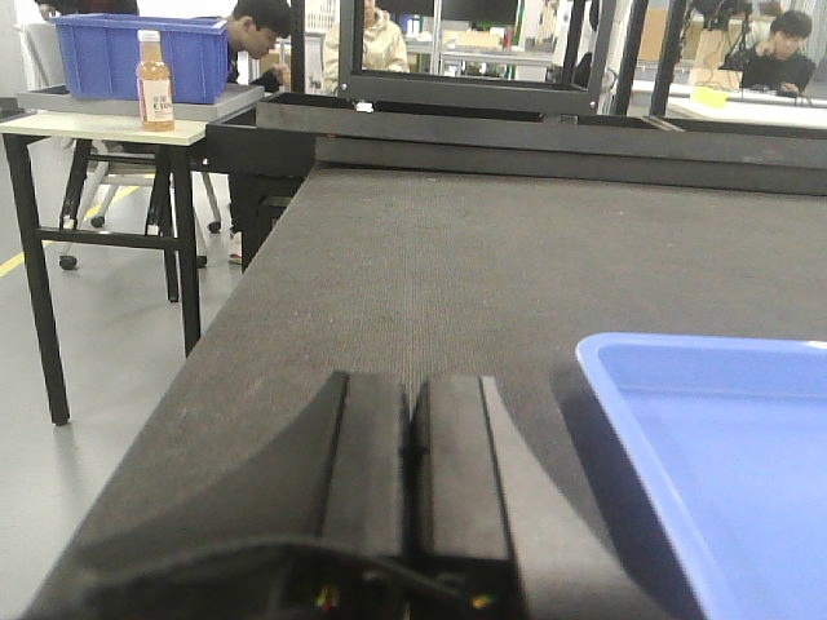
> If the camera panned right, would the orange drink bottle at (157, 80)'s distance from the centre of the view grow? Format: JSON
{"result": "yes"}
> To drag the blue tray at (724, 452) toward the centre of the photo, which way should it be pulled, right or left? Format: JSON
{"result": "left"}
